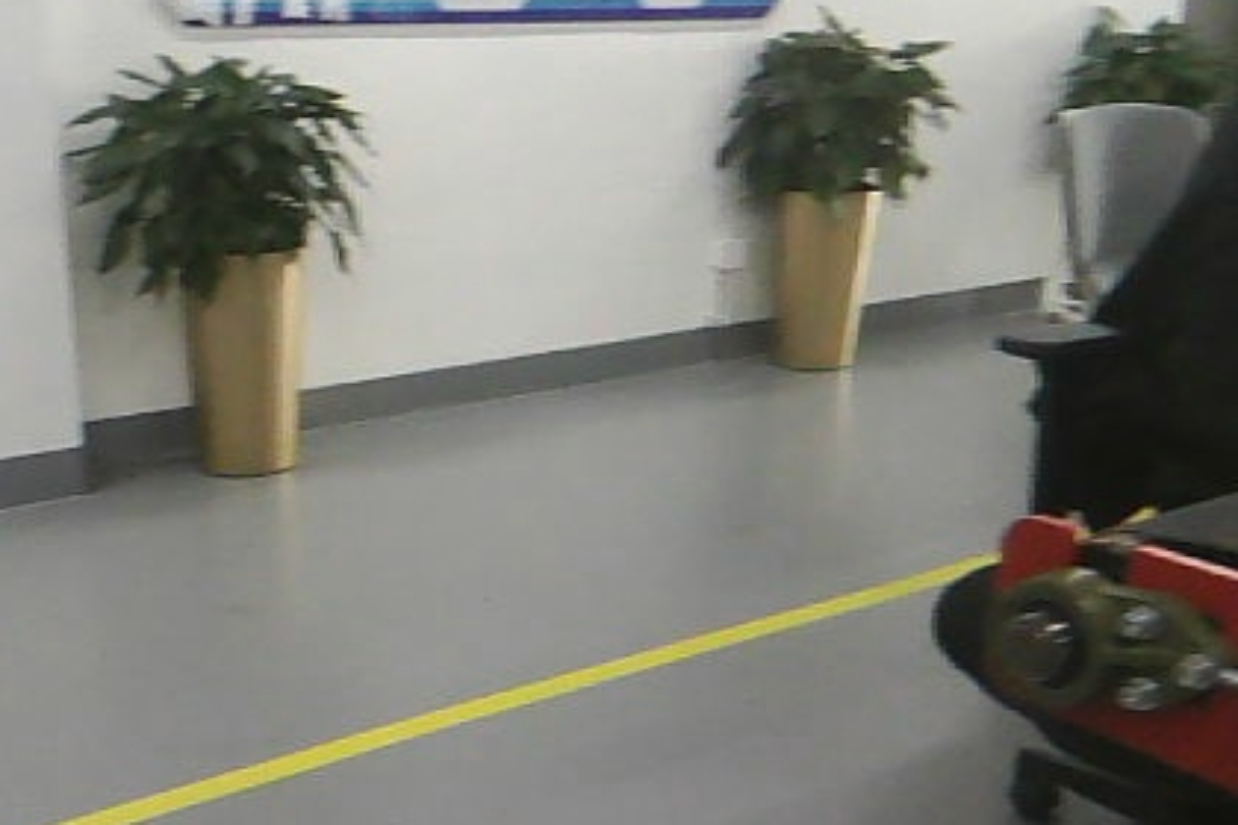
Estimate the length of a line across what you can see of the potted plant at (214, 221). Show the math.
Physical span ≈ 96.4 cm
Endpoints: (204, 466), (221, 60)
Span in pixels = sqrt((221 - 204)^2 + (466 - 60)^2) = 406 px
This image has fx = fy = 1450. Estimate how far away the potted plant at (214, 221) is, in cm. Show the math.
Distance = focal length * physical span / span in pixels = 1450 * 96.4 / 406 = 344.3 cm
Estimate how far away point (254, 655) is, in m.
2.554
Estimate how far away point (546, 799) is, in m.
2.056
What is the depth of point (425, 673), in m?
2.468
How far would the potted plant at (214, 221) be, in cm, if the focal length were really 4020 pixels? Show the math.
Distance = focal length * physical span / span in pixels = 4020 * 96.4 / 406 = 954.5 cm
